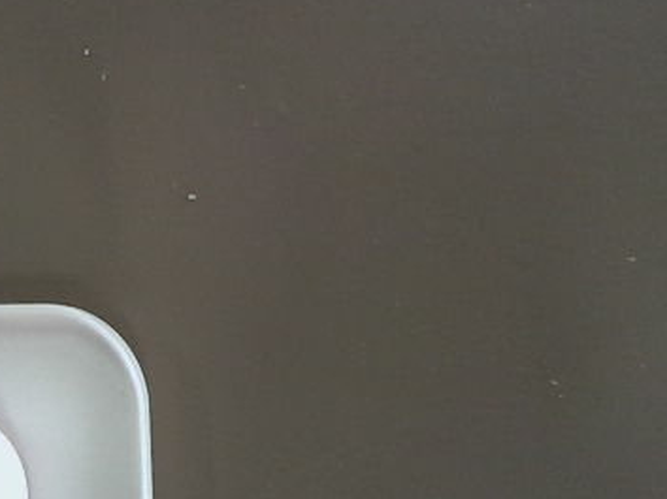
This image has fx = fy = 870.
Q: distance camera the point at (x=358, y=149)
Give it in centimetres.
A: ~27 cm
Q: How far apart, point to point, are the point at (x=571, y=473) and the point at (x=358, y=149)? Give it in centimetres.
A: ~11 cm
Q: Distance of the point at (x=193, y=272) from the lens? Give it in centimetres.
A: ~28 cm
